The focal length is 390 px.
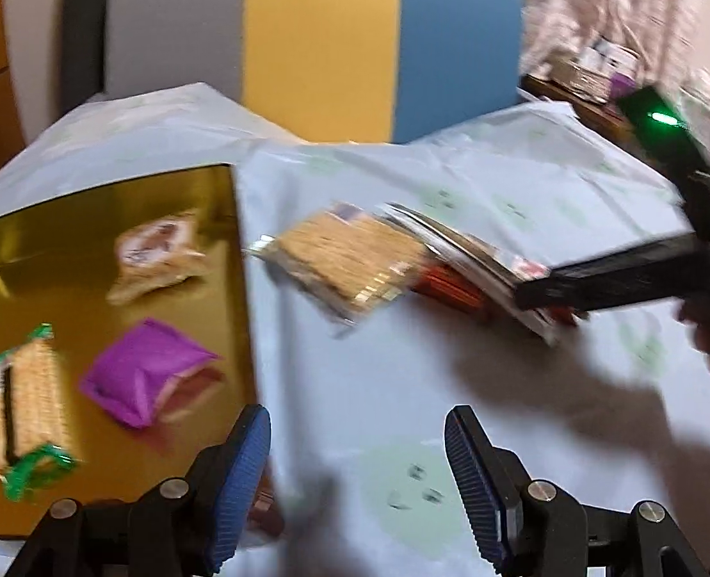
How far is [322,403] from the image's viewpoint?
200 millimetres

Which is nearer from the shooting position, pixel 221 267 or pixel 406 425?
pixel 406 425

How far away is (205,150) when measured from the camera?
0.448 metres

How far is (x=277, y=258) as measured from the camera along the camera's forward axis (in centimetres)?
27.6

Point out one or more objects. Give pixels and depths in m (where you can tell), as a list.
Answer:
- green-trimmed cracker pack (29, 406): 0.150 m
- white-brown snack pack (159, 251): 0.236 m
- pale blue tablecloth (486, 193): 0.404 m
- purple pouch (145, 371): 0.166 m
- cracker bag (353, 254): 0.259 m
- cluttered side table (604, 78)

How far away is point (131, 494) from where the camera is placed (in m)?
0.151

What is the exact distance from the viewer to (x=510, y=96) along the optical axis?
92.9cm

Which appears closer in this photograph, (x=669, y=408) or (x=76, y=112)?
(x=669, y=408)

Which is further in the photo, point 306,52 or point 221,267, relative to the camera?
point 306,52

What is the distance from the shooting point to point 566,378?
0.225m

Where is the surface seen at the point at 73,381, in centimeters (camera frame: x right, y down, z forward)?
(-17.3, 5.5, 19.1)

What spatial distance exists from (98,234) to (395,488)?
12.05 inches

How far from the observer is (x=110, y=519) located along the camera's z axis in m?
0.061

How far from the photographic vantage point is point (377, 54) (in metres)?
0.831

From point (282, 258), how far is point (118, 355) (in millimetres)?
135

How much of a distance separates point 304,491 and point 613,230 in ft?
1.433

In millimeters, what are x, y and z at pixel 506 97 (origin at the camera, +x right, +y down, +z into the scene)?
(413, -527, 931)

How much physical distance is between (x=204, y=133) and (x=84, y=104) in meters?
0.540
